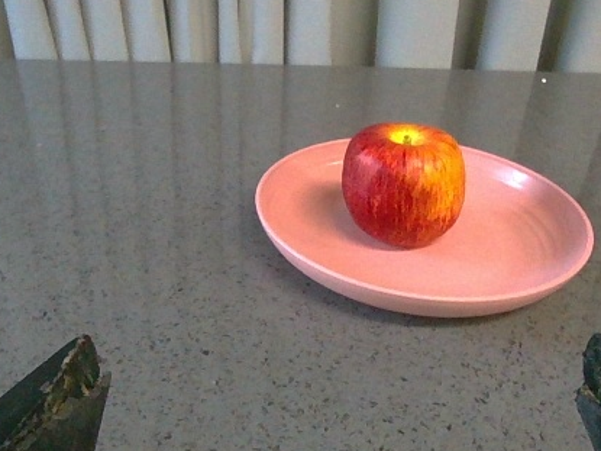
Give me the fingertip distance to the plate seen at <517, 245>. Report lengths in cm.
Roughly 27.6 cm.

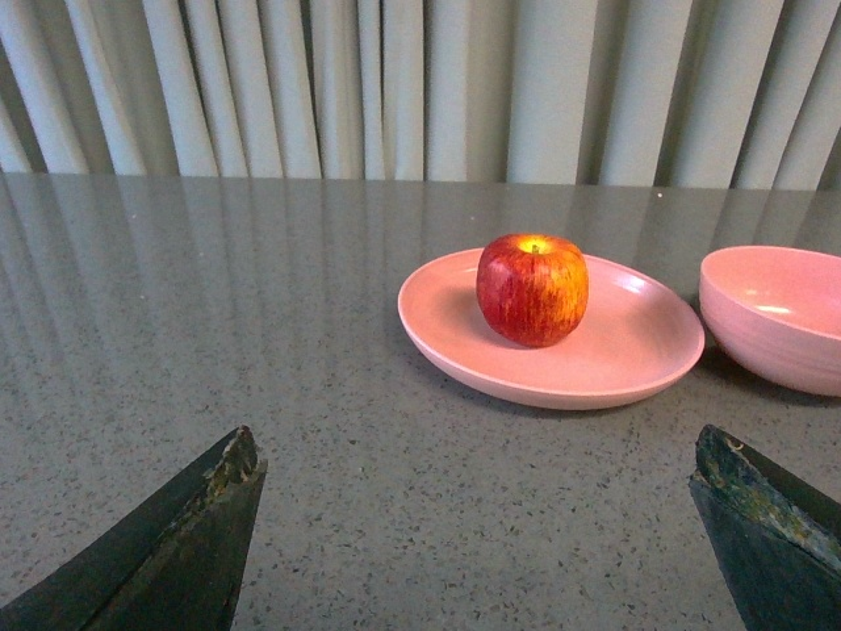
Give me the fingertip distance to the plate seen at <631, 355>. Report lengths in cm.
Roughly 26.3 cm.

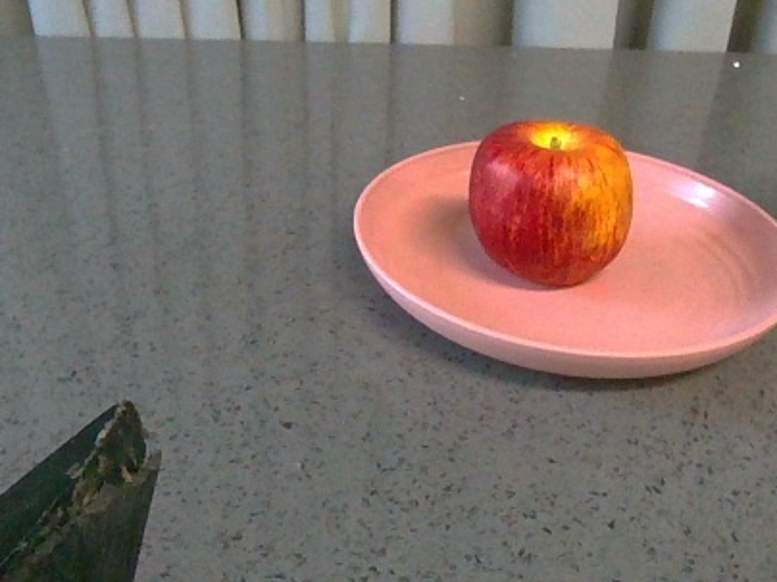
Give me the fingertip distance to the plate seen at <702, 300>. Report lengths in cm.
Roughly 26.4 cm.

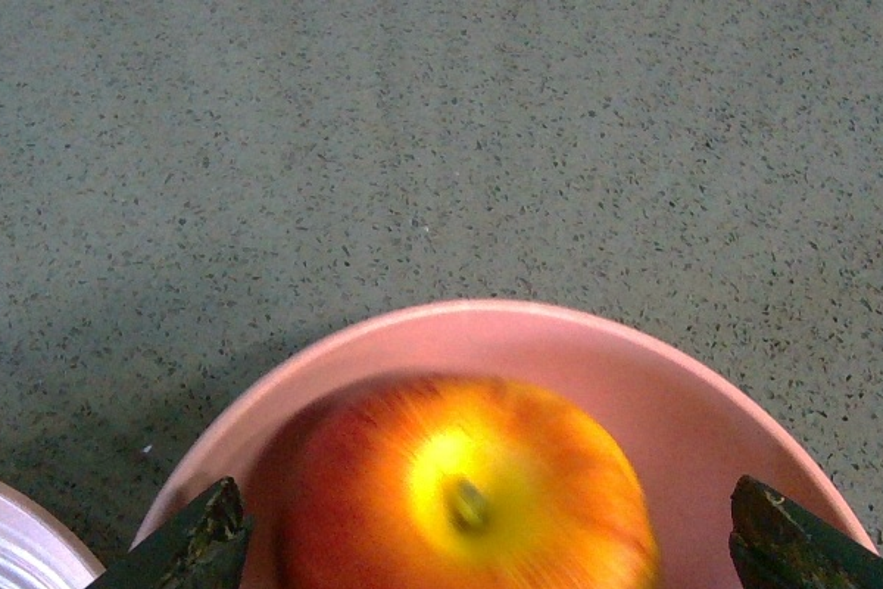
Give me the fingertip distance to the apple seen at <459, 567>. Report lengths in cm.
Roughly 1.5 cm.

